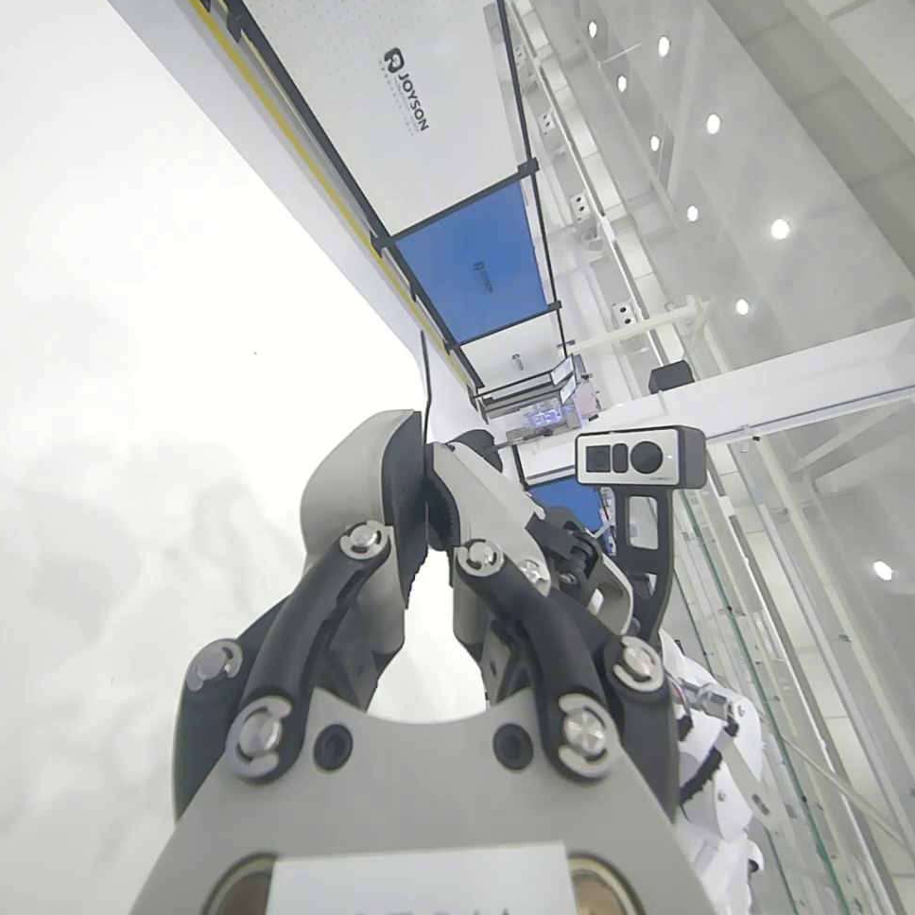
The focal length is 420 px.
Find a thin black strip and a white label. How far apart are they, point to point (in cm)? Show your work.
Thin black strip: at (554, 306), depth ~ 293.3 cm
White label: at (499, 878), depth ~ 4.8 cm
Difference across the image ~ 133.6 cm
Depth difference = 293.3 - 4.8 = 288.5 cm
Total distance = sqrt(difference across the image**2 + depth difference**2) = sqrt(133.6**2 + 288.5**2) = 317.9 cm
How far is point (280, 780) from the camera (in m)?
0.06
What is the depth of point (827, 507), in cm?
381.0
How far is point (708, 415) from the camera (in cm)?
315.3
